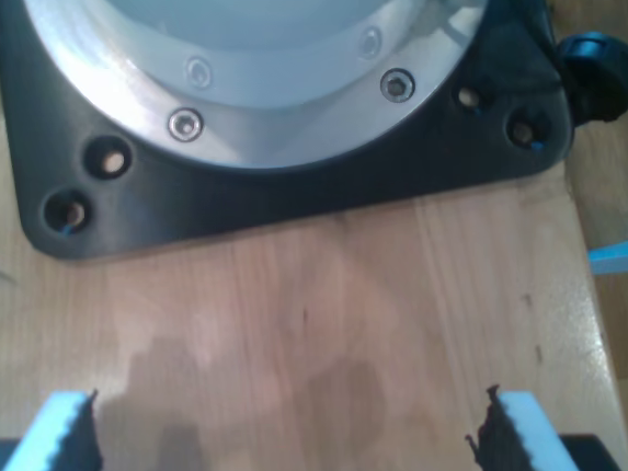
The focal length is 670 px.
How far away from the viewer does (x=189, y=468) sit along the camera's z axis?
17.5 centimetres

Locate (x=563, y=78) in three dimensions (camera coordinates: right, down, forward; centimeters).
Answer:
(6.7, -4.2, 18.1)

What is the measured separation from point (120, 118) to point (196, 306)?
52 mm

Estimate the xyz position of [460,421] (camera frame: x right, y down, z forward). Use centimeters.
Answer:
(3.9, 4.9, 17.8)

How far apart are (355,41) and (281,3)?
2.2 cm

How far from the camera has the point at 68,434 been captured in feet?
0.370

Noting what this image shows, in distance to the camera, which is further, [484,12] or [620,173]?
[620,173]

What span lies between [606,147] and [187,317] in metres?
0.981

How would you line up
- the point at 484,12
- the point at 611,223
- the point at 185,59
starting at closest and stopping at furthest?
the point at 185,59 < the point at 484,12 < the point at 611,223

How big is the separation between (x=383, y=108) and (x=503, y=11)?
38 millimetres

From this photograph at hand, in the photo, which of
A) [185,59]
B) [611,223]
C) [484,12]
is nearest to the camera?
[185,59]

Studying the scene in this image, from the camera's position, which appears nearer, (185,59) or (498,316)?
(185,59)

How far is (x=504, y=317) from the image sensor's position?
181mm

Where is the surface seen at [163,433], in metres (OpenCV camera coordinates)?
(-0.039, 0.052, 0.175)

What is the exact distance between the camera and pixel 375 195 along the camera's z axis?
0.179 metres

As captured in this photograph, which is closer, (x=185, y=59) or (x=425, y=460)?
(x=185, y=59)

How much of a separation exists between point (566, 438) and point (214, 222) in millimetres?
98

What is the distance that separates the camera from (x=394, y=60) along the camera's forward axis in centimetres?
13.4

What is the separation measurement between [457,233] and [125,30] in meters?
0.103

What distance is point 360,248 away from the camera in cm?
18.1

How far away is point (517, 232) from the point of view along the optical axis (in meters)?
0.183

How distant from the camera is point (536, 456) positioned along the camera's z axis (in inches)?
4.12

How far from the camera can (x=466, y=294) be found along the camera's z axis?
181 mm
